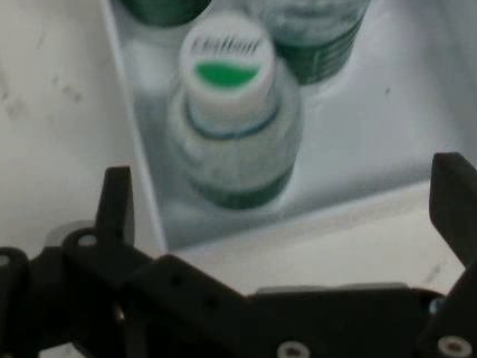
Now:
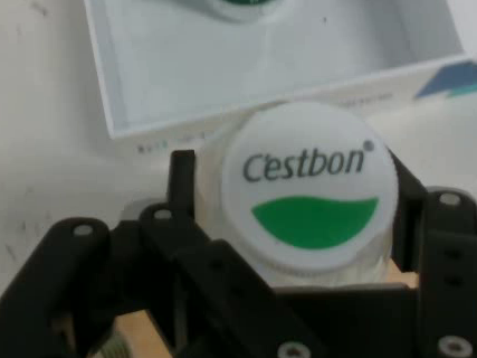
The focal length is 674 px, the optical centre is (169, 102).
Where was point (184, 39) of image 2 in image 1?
hidden
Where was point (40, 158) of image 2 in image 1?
hidden
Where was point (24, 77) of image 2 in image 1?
[59, 170]
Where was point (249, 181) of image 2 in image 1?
out of view
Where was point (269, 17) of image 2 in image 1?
[325, 92]
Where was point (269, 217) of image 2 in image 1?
out of view
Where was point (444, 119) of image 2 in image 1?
out of view
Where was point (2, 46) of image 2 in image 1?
[34, 136]
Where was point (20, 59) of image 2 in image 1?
[54, 150]
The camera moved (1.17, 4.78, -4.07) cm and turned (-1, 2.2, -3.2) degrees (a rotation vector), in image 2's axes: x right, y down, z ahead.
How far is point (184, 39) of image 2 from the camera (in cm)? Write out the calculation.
Match in image 1: hidden, so can't triangulate
Estimated depth ≈ 45.4 cm
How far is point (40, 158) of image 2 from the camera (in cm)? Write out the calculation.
Match in image 1: hidden, so can't triangulate
Estimated depth ≈ 44.2 cm
